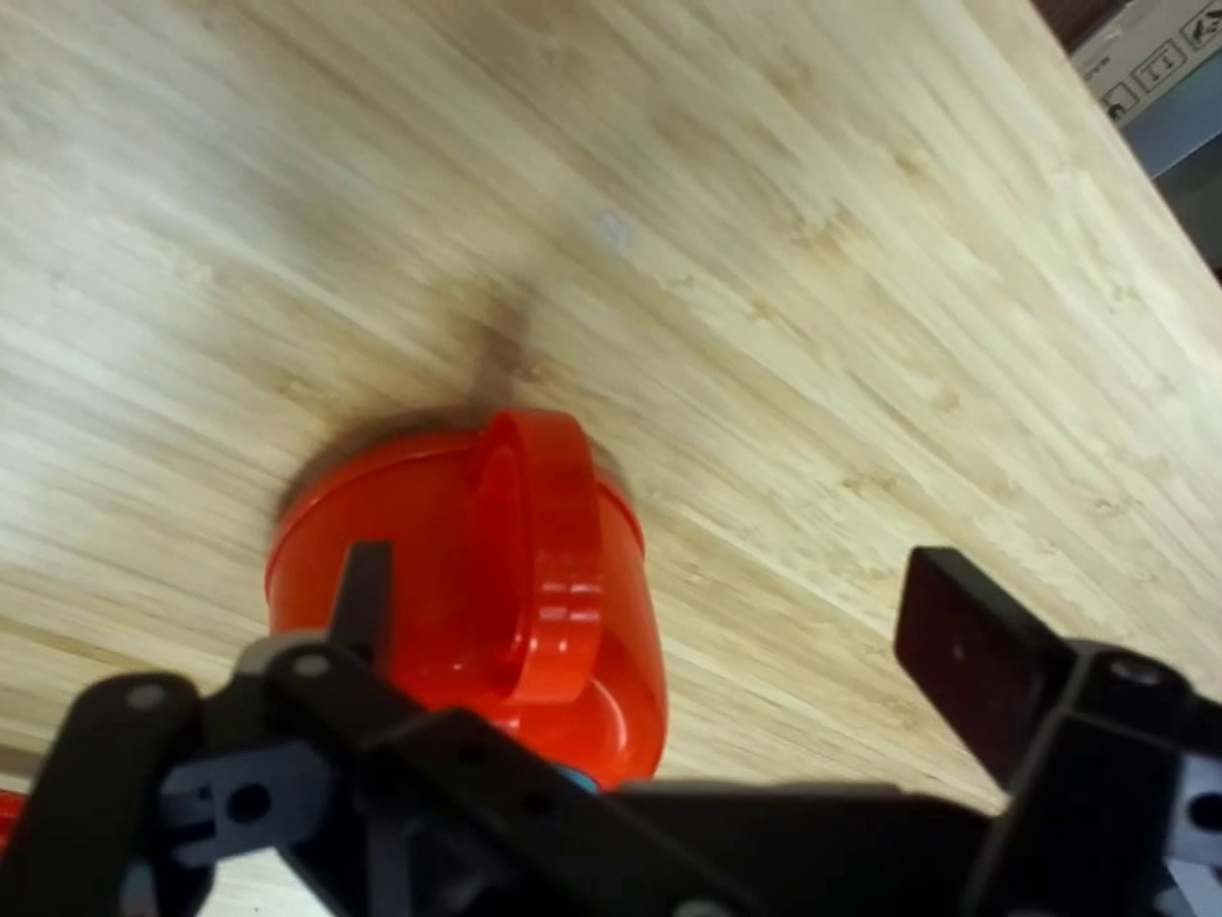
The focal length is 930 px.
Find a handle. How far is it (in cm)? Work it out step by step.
Location: (537, 530)
Edges: (527, 410), (551, 702)
Size in pixels = sqrt((551 - 527)^2 + (702 - 410)^2) = 293 px
Actual size: about 6.1 cm
Depth = focal length * actual size / size in pixels = 930 * 6.1 / 293 = 19.4 cm
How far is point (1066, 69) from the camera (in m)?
0.193
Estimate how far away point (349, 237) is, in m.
0.204
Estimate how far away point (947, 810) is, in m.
0.095
